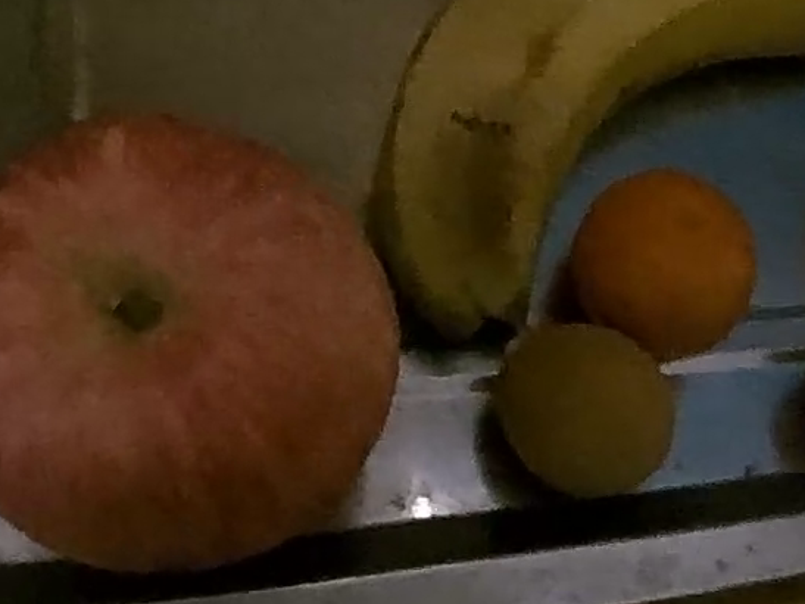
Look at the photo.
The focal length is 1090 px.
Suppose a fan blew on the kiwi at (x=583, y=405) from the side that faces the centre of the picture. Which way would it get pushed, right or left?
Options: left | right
right

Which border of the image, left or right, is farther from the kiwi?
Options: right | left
left

